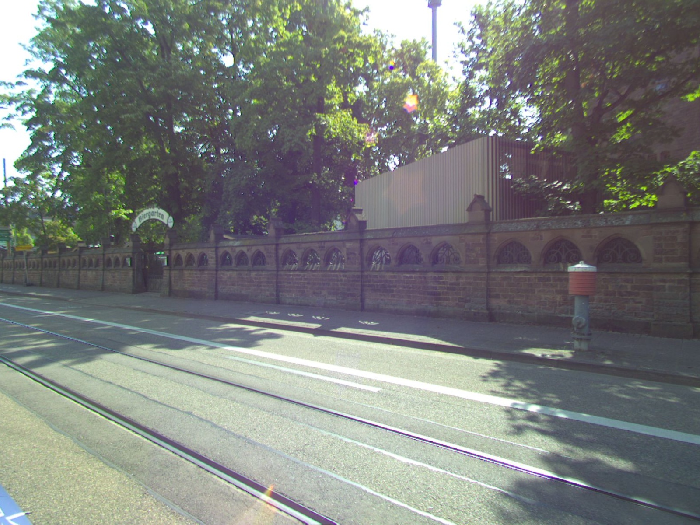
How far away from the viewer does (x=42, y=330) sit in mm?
9867

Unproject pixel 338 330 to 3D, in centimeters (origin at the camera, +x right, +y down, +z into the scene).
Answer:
(-26, 144, 960)

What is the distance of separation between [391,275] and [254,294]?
573 cm

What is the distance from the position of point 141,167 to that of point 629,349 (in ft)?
72.3

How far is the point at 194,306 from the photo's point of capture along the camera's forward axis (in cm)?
1530

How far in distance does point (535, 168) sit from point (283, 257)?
25.9 ft

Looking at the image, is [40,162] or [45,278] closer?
[45,278]

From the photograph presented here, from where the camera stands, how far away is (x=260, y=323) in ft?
36.0

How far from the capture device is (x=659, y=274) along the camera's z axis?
317 inches

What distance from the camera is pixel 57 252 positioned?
3105 cm

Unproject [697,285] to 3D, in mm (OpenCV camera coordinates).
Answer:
(5914, 372, 7795)

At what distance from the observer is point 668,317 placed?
26.1ft

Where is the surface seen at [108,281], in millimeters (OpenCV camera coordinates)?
(-12864, 957, 22606)

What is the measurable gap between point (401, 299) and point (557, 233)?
12.9ft

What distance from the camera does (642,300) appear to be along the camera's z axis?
8191 mm

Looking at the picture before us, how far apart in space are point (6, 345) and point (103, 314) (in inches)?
246

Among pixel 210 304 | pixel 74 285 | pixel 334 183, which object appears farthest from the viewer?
pixel 74 285

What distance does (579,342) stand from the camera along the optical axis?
7092 millimetres

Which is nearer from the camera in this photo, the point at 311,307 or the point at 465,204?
the point at 465,204

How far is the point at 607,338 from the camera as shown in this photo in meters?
7.80

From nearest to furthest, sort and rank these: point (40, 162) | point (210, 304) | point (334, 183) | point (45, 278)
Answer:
point (210, 304) < point (334, 183) < point (45, 278) < point (40, 162)

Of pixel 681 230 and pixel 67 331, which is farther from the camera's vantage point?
pixel 67 331

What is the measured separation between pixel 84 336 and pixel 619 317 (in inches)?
419
